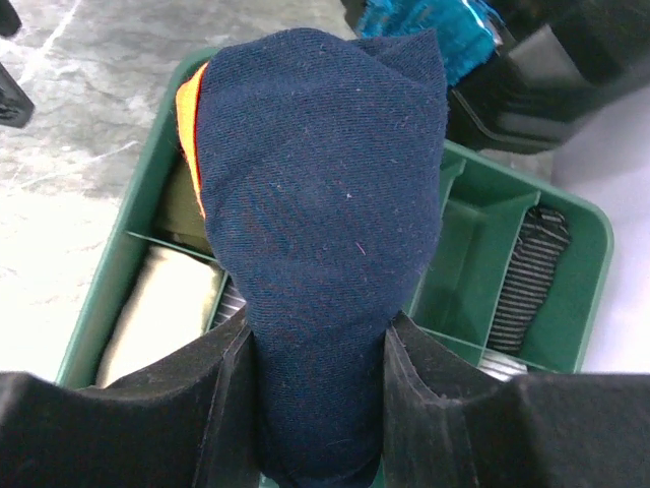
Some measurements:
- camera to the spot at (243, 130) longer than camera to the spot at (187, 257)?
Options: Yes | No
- No
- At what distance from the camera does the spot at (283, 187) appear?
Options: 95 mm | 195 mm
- 95 mm
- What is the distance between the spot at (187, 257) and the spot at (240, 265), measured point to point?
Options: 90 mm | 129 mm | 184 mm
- 184 mm
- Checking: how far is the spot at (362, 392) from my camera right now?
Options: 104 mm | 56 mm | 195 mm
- 104 mm
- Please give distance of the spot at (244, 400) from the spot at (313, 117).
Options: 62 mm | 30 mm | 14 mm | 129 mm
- 62 mm
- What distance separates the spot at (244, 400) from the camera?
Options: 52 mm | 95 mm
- 95 mm
